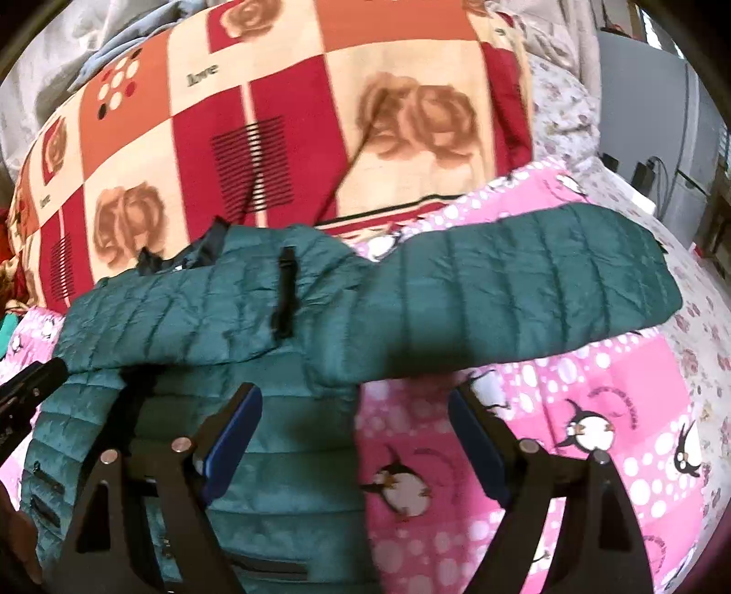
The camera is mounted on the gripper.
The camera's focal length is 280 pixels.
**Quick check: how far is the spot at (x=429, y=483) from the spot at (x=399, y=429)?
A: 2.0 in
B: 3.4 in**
A

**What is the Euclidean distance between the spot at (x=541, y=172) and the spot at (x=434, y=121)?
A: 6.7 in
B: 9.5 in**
A

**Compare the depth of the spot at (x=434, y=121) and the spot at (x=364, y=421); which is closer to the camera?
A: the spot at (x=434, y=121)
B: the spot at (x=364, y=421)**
B

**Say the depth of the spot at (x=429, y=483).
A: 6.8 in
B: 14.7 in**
A

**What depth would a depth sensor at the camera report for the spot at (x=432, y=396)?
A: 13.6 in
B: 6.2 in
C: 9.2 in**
C

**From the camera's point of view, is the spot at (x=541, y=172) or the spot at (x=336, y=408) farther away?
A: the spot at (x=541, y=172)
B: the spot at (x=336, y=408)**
A

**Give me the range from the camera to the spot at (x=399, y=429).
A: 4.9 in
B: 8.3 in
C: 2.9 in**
B

